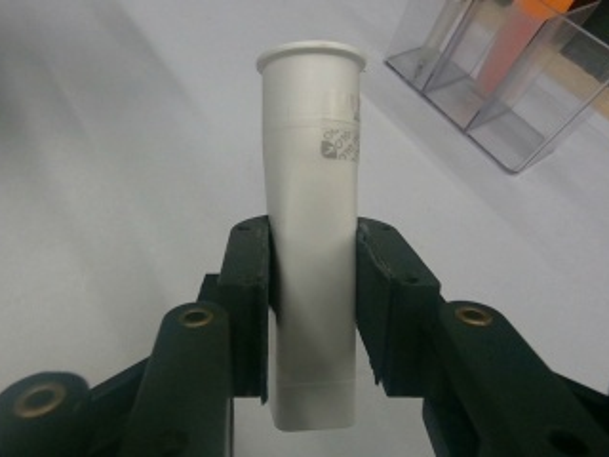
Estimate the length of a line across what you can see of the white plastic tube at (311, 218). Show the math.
True size ~ 7.4 cm
Edge pixels: (311, 42), (311, 429)
Size in the image = 429 - 42 = 387 px
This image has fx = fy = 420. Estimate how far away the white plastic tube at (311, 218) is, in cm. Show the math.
Distance = focal length * true size / size in the image = 420 * 7.4 / 387 = 8.0 cm
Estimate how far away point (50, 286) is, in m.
0.172
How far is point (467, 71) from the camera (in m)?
0.259
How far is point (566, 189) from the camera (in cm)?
26.7
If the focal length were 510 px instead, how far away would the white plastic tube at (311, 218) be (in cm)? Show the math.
Distance = focal length * true size / size in the image = 510 * 7.4 / 387 = 9.8 cm
